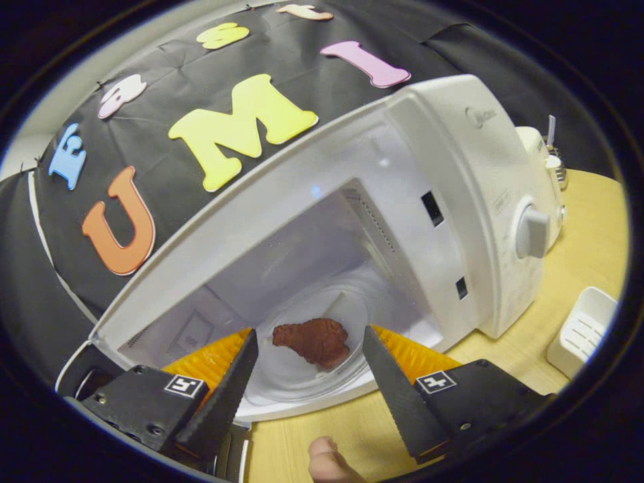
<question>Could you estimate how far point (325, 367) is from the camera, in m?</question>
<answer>Maybe 0.216 metres.</answer>
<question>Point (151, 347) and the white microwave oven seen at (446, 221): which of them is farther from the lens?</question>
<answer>Farther: point (151, 347)</answer>
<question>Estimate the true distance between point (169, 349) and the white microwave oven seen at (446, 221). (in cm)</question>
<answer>Best guess: 35.3 centimetres.</answer>
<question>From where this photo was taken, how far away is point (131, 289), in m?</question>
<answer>Around 0.129 metres.</answer>
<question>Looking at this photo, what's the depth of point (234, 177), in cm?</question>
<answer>About 51.6 centimetres from the camera.</answer>
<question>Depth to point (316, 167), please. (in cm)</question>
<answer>Maybe 12.2 centimetres.</answer>
